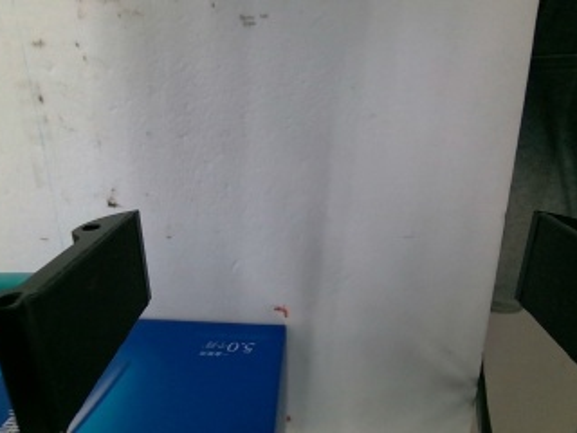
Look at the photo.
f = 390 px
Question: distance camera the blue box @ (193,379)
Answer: 8.8 inches.

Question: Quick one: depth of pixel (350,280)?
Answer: 10.5 inches.

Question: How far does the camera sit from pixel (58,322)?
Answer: 2.6 inches.

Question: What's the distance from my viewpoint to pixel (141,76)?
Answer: 9.3 inches.

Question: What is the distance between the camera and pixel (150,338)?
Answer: 10.3 inches.

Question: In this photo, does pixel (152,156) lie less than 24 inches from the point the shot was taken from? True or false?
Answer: True.

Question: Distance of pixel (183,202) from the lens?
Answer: 10.2 inches.

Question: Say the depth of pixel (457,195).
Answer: 9.7 inches.

